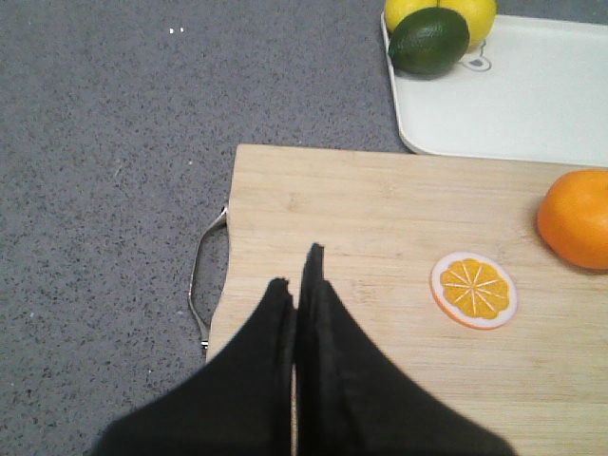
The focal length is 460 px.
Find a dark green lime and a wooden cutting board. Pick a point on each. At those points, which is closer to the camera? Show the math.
Dark green lime: pixel (429, 40), depth: about 46.3 cm
Wooden cutting board: pixel (387, 214), depth: about 35.6 cm
Comparison: 35.6 < 46.3
Closer: wooden cutting board
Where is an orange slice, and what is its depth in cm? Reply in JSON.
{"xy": [473, 289], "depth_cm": 31.7}
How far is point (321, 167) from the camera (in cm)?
38.0
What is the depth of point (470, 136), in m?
0.445
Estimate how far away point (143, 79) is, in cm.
45.9
